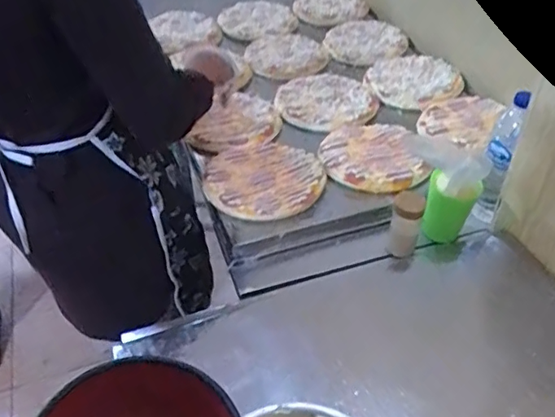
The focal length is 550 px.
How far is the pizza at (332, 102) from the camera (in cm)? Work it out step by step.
Opposite edges: (280, 115), (375, 96)
True span ≈ 20.3 cm
Apparent span = √((375 - 280)² + (115 - 96)²) = 97 px
Depth = focal length × true span / apparent span = 550 × 20.3 / 97 = 115.1 cm
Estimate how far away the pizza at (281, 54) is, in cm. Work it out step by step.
Opposite edges: (243, 58), (328, 53)
True span ≈ 20.4 cm
Apparent span = √((328 - 243)² + (58 - 53)²) = 85 px
Depth = focal length × true span / apparent span = 550 × 20.4 / 85 = 132.0 cm
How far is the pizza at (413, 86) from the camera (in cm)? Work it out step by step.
Opposite edges: (364, 83), (458, 71)
True span ≈ 20.9 cm
Apparent span = √((458 - 364)² + (83 - 71)²) = 95 px
Depth = focal length × true span / apparent span = 550 × 20.9 / 95 = 121.0 cm
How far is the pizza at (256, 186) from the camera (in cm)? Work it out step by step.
Opposite edges: (202, 189), (326, 174)
True span ≈ 21.3 cm
Apparent span = √((326 - 202)² + (189 - 174)²) = 125 px
Depth = focal length × true span / apparent span = 550 × 21.3 / 125 = 93.7 cm
